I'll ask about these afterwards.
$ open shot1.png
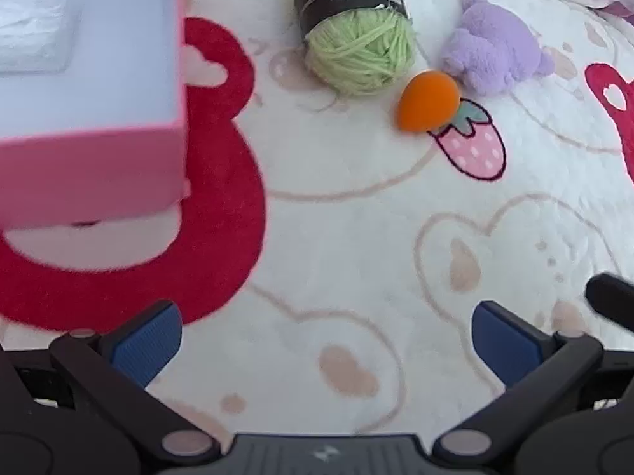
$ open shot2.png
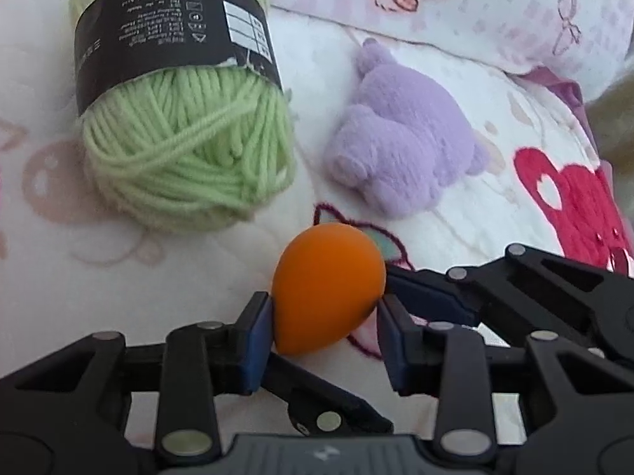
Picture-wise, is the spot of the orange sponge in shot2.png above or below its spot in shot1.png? Below.
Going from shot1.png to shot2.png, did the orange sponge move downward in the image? Yes.
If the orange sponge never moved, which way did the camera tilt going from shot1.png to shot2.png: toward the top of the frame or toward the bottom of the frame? Toward the top of the frame.
